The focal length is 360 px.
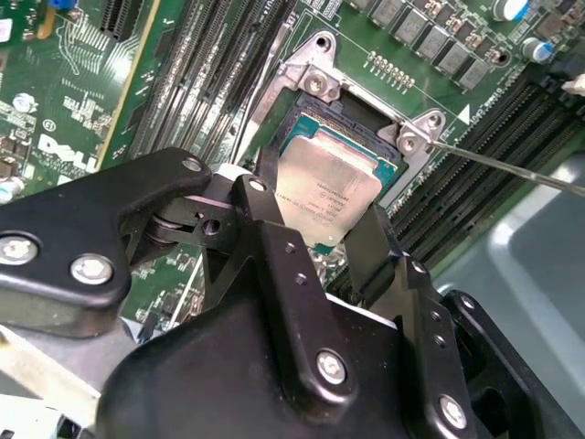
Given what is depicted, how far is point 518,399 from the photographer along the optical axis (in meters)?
0.086

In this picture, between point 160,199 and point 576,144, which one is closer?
point 160,199

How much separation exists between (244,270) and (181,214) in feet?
0.084

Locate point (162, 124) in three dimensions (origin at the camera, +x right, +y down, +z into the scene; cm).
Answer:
(-5.4, -3.9, 15.1)

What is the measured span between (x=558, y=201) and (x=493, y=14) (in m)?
0.088

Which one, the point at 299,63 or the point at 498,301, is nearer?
the point at 299,63

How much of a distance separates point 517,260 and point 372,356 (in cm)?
12.2

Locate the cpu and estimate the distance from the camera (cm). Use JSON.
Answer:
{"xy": [334, 187], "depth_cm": 14.6}

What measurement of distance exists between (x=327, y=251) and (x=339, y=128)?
5.5cm

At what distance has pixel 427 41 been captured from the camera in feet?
0.426

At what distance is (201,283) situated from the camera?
8.06 inches

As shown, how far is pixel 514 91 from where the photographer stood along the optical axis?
0.141 metres

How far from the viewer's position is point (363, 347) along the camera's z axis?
0.261ft

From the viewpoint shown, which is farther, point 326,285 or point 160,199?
point 326,285

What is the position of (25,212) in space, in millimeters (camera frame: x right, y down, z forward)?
(-47, -1, 64)

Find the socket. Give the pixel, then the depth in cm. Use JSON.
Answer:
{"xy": [315, 77], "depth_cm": 13.7}

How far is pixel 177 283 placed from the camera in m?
0.204

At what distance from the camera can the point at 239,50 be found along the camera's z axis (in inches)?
5.36

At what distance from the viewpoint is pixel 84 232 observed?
0.066 metres
